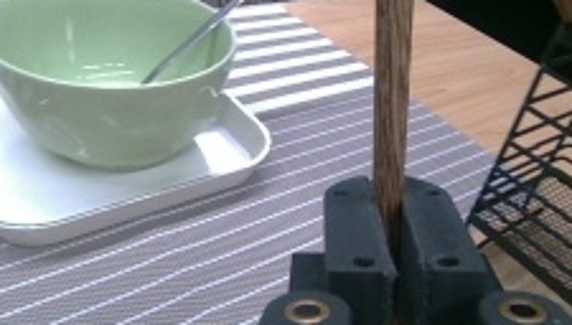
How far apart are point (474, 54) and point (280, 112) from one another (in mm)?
230

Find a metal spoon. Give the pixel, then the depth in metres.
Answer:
(232, 3), 0.314 metres

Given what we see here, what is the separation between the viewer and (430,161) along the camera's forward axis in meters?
0.35

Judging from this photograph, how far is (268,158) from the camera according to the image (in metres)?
0.33

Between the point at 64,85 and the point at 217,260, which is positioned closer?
the point at 64,85

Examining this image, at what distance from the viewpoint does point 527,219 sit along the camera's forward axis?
0.29 m

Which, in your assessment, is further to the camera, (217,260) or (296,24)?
(296,24)

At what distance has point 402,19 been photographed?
0.09 metres

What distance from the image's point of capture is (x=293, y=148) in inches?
13.45

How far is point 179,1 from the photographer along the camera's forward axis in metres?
0.33

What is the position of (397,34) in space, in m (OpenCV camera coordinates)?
(0.019, -0.021, 0.093)

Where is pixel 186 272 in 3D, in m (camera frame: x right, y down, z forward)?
(-0.044, 0.050, 0.251)

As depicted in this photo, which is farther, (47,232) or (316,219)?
(316,219)

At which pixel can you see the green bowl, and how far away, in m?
(102, 67), 0.334 m

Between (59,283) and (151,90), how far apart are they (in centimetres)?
9.1

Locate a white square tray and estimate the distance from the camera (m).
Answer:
(3,186), 0.276 m

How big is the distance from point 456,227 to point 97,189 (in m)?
0.23

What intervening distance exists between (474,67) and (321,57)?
14.1 centimetres

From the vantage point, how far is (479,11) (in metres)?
1.30

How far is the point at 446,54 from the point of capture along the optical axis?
492 millimetres
